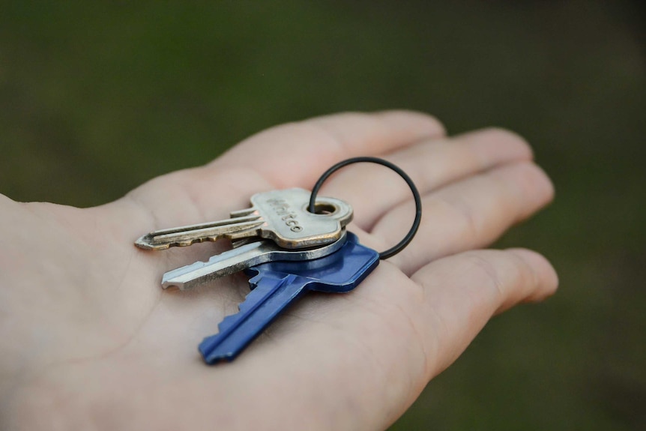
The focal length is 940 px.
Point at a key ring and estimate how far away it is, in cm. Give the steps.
Position in the image: (402, 174)
Edge pixels: (330, 168), (418, 226)
Span in pixels = sqrt((418 - 330)^2 + (226 - 168)^2) = 105 px
Actual span ≈ 2.6 cm
Depth = focal length * actual span / span in pixels = 940 * 2.6 / 105 = 23.3 cm
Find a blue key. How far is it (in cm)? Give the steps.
Position in the image: (285, 292)
Edge pixels: (198, 348), (366, 247)
Span in pixels = sqrt((366 - 198)^2 + (348 - 247)^2) = 196 px
Actual span ≈ 4.3 cm
Depth = focal length * actual span / span in pixels = 940 * 4.3 / 196 = 20.6 cm
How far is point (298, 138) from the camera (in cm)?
27.9
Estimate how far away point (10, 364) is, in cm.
18.1
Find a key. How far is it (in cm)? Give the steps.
Position in the image: (265, 222)
Edge pixels: (135, 242), (351, 212)
Span in pixels = sqrt((351 - 135)^2 + (242 - 212)^2) = 218 px
Actual span ≈ 5.1 cm
Depth = focal length * actual span / span in pixels = 940 * 5.1 / 218 = 22.0 cm
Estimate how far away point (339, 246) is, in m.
0.22
